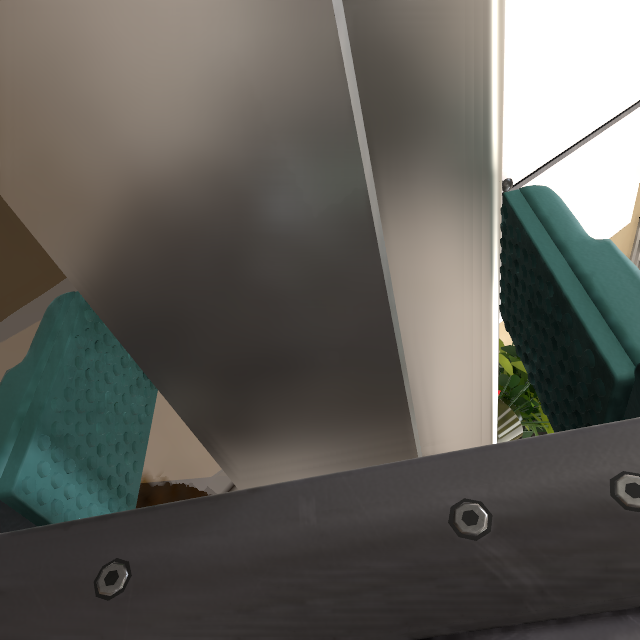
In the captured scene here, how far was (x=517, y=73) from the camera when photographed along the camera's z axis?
1.13 meters

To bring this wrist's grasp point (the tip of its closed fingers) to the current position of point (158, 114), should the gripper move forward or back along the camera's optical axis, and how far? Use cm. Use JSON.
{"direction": "back", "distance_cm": 8.7}

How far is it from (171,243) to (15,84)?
19mm

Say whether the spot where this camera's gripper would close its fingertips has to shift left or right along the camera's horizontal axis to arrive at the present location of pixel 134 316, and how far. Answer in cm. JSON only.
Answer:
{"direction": "left", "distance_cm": 1.9}

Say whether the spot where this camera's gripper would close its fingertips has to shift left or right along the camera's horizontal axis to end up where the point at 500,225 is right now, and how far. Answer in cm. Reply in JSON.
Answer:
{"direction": "right", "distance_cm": 4.3}

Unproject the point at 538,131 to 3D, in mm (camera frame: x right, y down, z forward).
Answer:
(523, -451, 1269)

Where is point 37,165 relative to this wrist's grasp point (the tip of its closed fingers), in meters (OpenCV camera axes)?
(-0.022, -0.009, -0.084)

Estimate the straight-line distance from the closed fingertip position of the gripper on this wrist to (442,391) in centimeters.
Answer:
6.4

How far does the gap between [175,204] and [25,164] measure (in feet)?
0.04

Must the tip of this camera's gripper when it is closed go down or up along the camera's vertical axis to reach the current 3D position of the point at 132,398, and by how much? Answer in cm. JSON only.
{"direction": "down", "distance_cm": 2.4}

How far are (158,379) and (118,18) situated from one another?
46 millimetres

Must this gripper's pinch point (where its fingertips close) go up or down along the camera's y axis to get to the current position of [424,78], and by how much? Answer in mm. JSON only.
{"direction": "up", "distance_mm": 41}

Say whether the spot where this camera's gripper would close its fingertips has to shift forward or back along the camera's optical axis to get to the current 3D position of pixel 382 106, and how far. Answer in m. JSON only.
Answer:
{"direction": "back", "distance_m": 0.026}

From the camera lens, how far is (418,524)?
2.38 inches

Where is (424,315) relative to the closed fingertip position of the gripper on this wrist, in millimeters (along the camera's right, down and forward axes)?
(32, 3, 14)

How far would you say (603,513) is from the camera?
5.7 cm

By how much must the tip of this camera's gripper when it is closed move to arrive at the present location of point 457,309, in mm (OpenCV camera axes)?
(40, 2, 12)

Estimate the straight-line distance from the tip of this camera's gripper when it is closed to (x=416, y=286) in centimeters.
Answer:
3.0

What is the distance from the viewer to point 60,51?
40 millimetres

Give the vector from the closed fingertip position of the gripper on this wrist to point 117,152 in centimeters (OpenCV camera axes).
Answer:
(-1.5, -1.0, -8.5)
